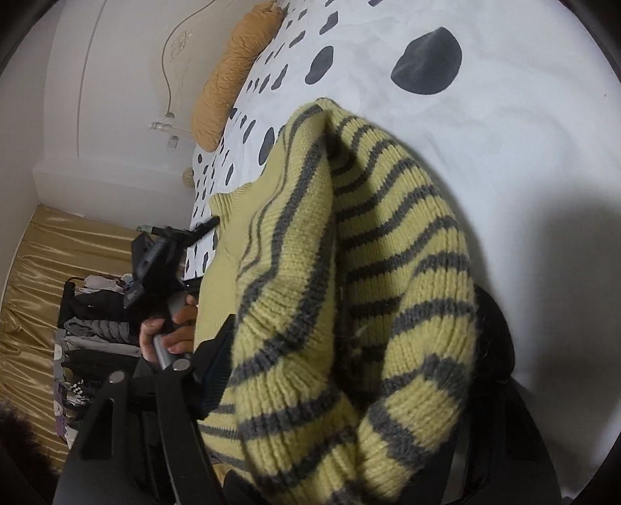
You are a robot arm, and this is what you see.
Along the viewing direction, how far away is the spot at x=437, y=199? Depth: 77 millimetres.
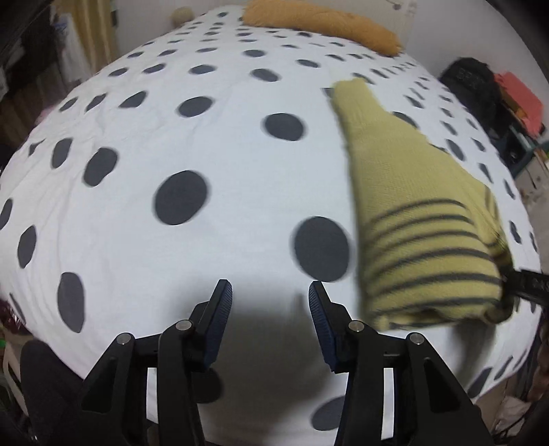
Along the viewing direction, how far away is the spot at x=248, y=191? Depth: 185 millimetres.
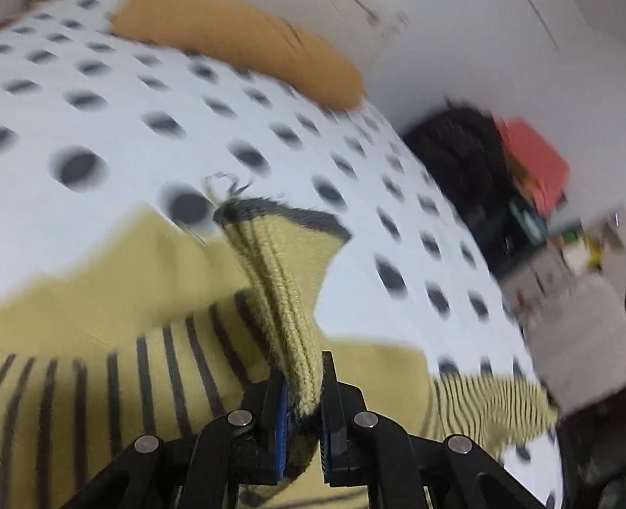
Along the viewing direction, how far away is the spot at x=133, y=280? Depth: 219 millimetres.
